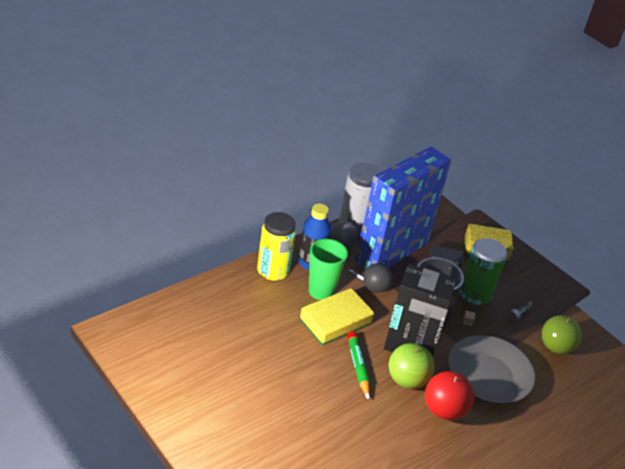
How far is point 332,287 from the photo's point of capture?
1750 mm

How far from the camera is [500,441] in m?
1.571

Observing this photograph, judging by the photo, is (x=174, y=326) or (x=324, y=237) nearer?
(x=174, y=326)

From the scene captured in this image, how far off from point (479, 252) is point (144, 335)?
2.070ft

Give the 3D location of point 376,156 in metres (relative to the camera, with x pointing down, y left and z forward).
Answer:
(-0.278, -0.229, 3.346)

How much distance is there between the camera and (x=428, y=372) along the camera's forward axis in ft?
5.231

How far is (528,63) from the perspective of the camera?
4009 mm

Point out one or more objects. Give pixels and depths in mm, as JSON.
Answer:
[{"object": "ball", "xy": [344, 234], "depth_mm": 1845}, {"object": "bottle", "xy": [313, 233], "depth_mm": 1766}]

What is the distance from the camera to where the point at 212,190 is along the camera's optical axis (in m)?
3.084

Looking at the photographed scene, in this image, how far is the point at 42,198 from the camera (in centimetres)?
294.1

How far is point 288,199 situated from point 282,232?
1393 millimetres

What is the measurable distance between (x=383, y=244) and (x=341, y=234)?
0.102 m

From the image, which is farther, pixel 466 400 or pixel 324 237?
pixel 324 237

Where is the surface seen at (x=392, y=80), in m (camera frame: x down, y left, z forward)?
(-0.618, -0.320, 3.753)

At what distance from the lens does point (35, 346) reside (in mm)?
2493

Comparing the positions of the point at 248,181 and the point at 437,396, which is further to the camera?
the point at 248,181

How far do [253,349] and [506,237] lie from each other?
0.598 meters

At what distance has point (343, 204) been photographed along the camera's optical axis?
189.4 cm
